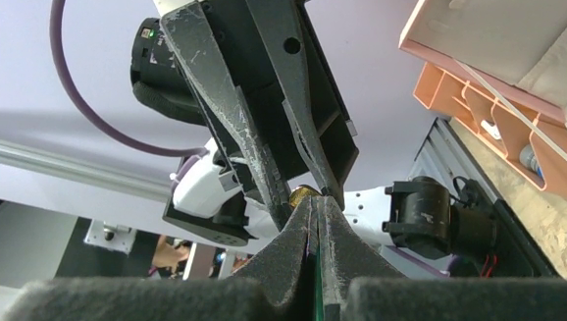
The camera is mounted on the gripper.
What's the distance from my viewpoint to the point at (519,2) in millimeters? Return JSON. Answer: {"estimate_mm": 321}
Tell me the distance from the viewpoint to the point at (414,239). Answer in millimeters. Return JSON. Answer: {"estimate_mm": 487}
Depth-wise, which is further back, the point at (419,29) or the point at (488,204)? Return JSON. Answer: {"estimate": "point at (488,204)"}
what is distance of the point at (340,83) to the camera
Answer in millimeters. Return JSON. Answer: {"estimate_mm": 745}
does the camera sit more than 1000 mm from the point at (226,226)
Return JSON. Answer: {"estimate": false}
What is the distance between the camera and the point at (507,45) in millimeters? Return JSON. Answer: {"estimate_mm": 348}
